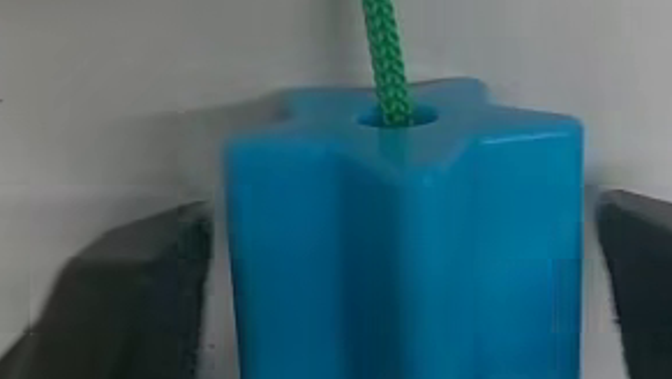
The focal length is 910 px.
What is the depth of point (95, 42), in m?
0.099
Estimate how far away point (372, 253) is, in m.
0.081
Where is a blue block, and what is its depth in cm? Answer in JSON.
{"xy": [405, 257], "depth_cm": 7.8}
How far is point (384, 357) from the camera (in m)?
0.082
